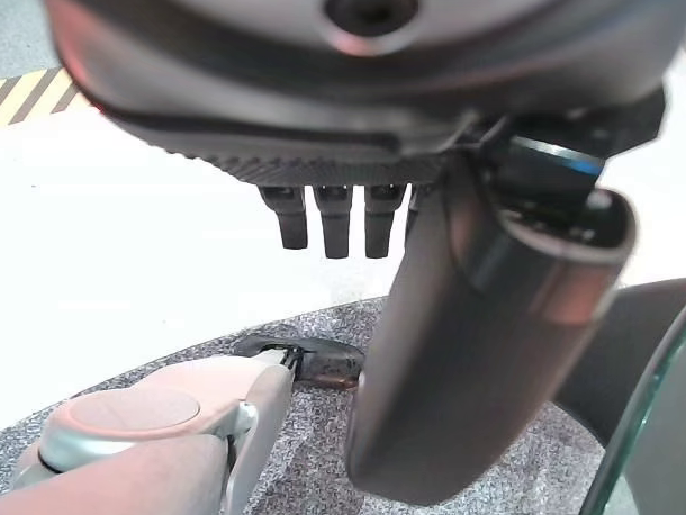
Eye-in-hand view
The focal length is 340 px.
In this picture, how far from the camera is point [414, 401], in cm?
Approximately 6.8 cm.
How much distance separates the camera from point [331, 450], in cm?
Estimated at 49.4 cm.
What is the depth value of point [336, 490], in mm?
Looks like 482 mm.
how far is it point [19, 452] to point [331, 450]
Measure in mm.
~413 mm
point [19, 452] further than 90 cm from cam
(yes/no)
No.
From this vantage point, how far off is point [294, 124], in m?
I'd say 0.057 m.
